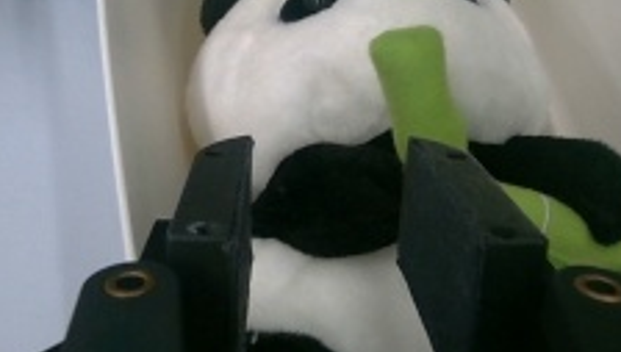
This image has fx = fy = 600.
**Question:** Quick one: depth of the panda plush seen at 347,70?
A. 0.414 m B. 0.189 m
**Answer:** B. 0.189 m

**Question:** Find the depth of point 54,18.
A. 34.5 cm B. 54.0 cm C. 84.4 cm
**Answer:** A. 34.5 cm

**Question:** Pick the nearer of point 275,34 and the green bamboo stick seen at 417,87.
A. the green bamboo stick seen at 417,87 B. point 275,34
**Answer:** A. the green bamboo stick seen at 417,87

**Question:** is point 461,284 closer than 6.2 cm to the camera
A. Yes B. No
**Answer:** B. No

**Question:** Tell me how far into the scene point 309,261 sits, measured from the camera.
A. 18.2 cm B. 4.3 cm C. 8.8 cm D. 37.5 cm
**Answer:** A. 18.2 cm

